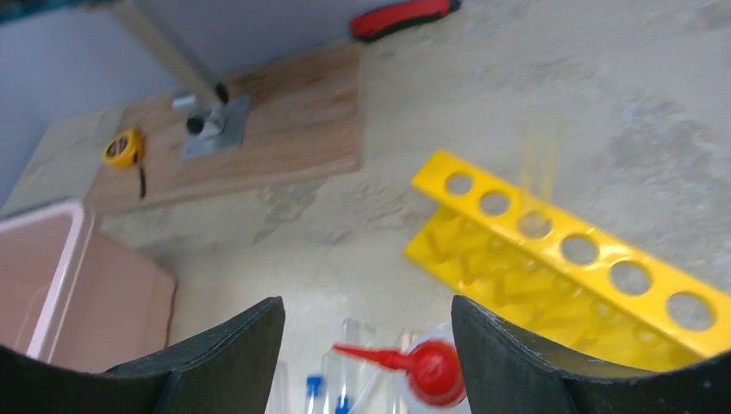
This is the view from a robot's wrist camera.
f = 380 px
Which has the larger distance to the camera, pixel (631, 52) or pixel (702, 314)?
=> Pixel (631, 52).
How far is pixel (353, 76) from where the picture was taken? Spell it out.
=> Fifty-one centimetres.
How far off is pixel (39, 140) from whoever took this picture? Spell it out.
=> Seventy-three centimetres.
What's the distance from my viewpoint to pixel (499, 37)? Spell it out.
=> Forty-eight centimetres.
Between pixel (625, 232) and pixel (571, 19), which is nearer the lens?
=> Pixel (625, 232).
